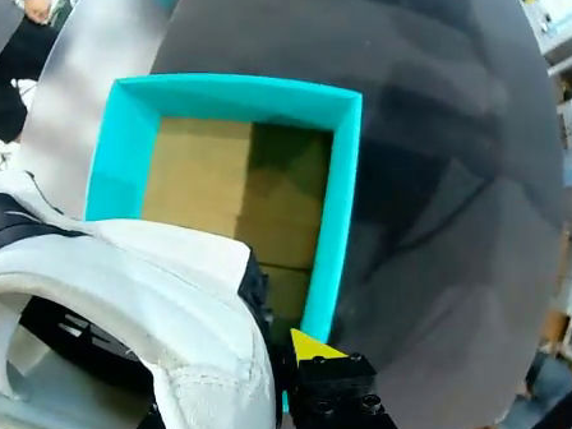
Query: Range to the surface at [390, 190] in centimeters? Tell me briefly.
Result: Looks like 40.2 cm.
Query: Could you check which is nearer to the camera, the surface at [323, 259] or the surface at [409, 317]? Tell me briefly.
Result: Closer: the surface at [323, 259]
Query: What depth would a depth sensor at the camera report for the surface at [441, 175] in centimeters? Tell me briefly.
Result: Somewhere near 40.4 cm.
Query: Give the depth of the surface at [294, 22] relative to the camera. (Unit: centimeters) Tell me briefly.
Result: The camera is 40.3 cm from the surface at [294, 22].
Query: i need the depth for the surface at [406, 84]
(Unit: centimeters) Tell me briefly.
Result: 40.5 cm or so.
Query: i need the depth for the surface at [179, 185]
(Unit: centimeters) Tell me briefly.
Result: It's 39.2 cm away.
